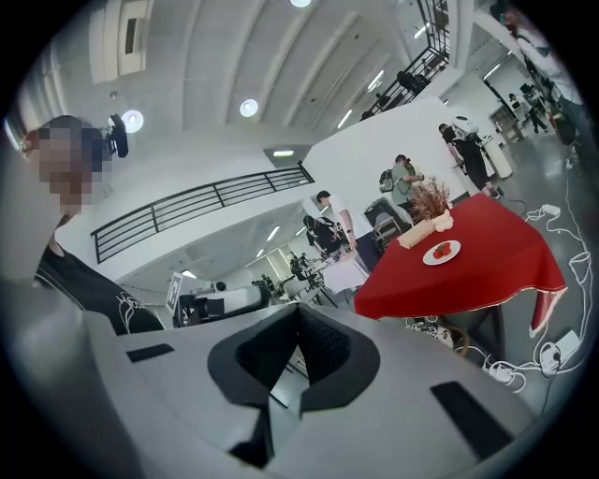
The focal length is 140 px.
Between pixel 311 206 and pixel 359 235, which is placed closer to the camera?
pixel 359 235

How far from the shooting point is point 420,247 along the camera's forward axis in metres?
0.565

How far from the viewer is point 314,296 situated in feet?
6.824

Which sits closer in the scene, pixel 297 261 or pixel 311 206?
pixel 311 206

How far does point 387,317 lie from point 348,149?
3973 mm

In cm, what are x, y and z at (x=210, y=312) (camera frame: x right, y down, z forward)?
(-11.2, 9.5, 14.6)

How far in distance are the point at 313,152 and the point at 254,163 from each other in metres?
1.872

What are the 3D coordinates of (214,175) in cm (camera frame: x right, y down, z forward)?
(-222.2, -160.8, 320.1)

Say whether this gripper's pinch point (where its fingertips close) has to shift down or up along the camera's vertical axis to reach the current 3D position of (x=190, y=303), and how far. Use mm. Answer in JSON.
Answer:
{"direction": "down", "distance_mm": 33}

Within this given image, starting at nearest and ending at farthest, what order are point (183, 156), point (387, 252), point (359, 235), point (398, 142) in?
point (387, 252) < point (359, 235) < point (398, 142) < point (183, 156)

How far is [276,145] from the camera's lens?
4594 mm

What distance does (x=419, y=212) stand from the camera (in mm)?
581

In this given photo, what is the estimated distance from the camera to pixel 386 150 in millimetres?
2662

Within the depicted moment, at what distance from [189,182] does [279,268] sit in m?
4.564

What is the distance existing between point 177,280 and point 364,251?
169.8 centimetres

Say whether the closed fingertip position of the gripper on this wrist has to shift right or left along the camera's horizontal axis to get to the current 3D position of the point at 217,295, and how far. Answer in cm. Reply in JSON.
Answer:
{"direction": "left", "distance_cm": 9.2}

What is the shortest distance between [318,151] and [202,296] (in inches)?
185.26

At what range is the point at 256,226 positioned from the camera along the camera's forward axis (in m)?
4.020

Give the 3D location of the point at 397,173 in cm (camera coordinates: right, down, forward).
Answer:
(171.6, -112.0, 208.9)

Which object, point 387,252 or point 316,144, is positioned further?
point 316,144

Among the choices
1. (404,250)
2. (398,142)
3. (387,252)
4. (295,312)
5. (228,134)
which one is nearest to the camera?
(295,312)

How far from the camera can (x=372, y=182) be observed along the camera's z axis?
3.137 meters

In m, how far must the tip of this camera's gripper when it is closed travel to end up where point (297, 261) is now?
5.286

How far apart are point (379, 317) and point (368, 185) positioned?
11.329ft

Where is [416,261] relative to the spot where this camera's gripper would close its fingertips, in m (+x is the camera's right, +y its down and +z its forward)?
(0.499, 0.051, 0.391)

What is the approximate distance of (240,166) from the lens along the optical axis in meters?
3.638

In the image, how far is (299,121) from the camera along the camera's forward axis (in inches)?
200.58
